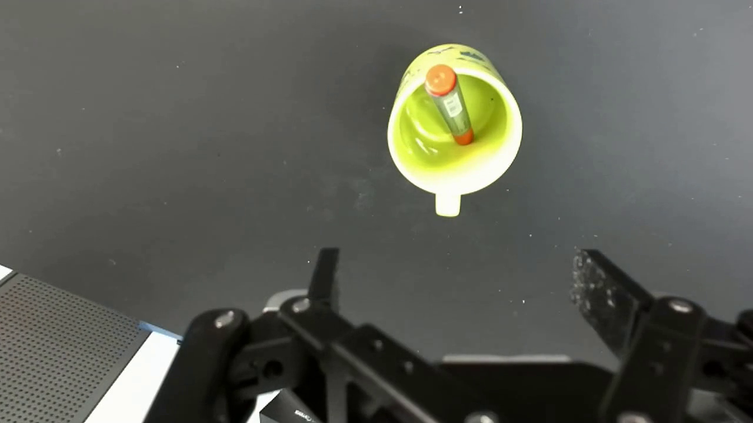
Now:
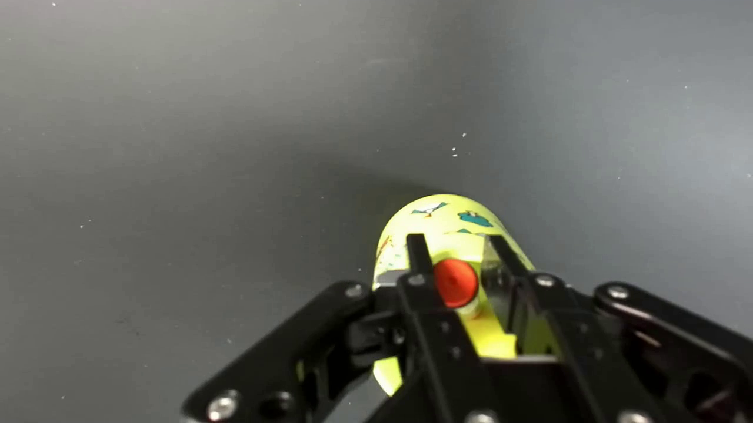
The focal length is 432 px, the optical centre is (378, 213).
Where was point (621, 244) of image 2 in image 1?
[592, 91]
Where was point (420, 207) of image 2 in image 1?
[434, 50]
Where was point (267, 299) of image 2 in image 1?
[315, 129]
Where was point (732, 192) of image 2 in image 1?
[686, 48]
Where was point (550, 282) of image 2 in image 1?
on the gripper
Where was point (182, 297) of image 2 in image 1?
[252, 125]
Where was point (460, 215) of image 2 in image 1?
[461, 52]
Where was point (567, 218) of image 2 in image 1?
[550, 67]
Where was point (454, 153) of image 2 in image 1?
[463, 8]
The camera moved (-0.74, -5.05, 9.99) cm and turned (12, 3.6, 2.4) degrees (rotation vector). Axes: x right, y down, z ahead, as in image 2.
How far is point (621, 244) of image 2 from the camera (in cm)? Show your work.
Same point in image 1: (592, 91)
Lens distortion: small
Corrected for the turn = (592, 91) rotated by (-12, -3.6, -2.4) degrees = (549, 179)
Parallax in x = 549 - 621 = -72 px
Pixels from centre = 549 - 378 = 171 px
Depth = (focal length · move right - pixels from centre · move ahead) / parallax = (432 · (-0.74) - 171 · 9.99) / (-72) = (-319.68 - 1708.29) / (-72) = -2027.97 / (-72) = 28.2 cm
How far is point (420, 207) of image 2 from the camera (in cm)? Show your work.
Same point in image 1: (434, 50)
Lens distortion: small
Corrected for the turn = (434, 50) rotated by (-12, -3.6, -2.4) degrees = (400, 146)
Parallax in y = 146 - 207 = -61 px
Pixels from centre = 146 - 213 = -67 px
Depth = (focal length · move down - pixels from centre · move ahead) / parallax = (432 · (-5.05) - (-67) · 9.99) / (-61) = (-2181.6 - (-669.33)) / (-61) = -1512.27 / (-61) = 24.8 cm
